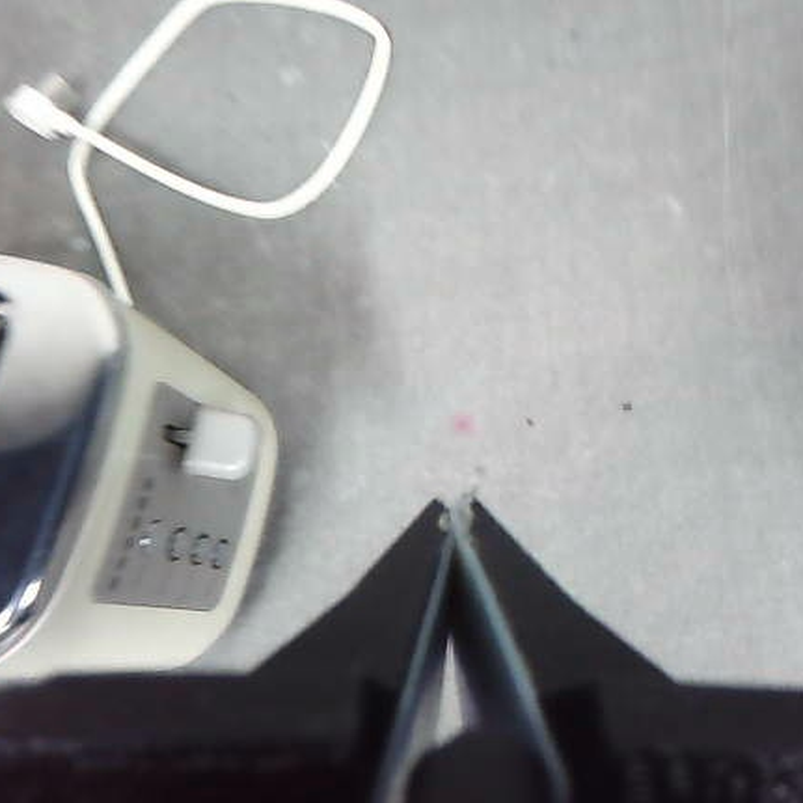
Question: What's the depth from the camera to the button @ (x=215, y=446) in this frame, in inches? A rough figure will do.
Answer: 12 inches

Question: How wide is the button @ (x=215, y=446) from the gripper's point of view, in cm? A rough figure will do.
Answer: 3 centimeters

